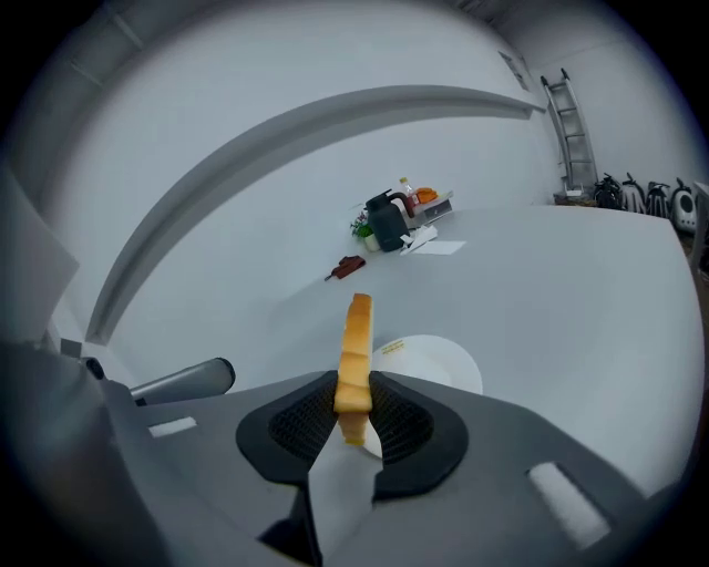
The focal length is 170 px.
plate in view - Yes.
